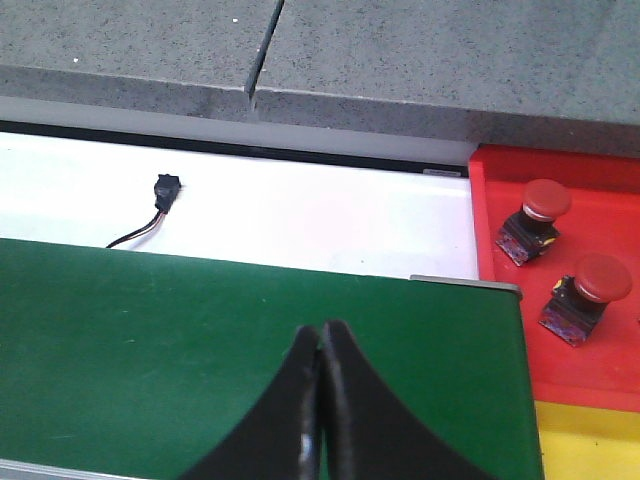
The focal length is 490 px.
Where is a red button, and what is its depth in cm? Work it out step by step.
Pixel: (603, 279)
Edges: (603, 255), (603, 302)
Size in the image = 302 - 255 = 47 px
Actual size: about 3.5 cm
Distance = focal length * actual size / size in the image = 490 * 3.5 / 47 = 36.5 cm
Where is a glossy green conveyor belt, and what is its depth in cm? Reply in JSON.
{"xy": [136, 355], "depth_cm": 31.8}
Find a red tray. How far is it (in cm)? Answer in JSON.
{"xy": [596, 374], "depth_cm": 38.2}
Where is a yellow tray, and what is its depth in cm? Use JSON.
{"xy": [590, 444], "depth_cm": 35.2}
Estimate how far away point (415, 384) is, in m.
0.309
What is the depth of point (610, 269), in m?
0.351
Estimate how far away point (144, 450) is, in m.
0.284
